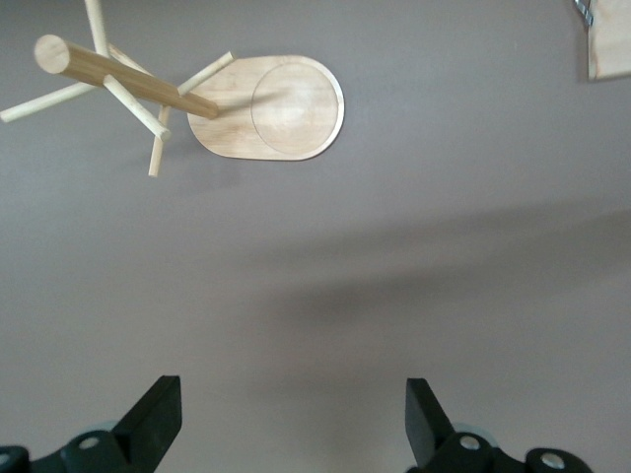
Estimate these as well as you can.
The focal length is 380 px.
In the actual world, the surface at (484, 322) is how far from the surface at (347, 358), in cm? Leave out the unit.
21.1
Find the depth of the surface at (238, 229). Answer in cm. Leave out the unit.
56.7
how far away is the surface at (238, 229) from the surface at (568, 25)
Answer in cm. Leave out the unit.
50.7
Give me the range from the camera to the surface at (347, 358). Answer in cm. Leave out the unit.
59.2
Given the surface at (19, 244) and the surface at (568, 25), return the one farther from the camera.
surface at (19, 244)
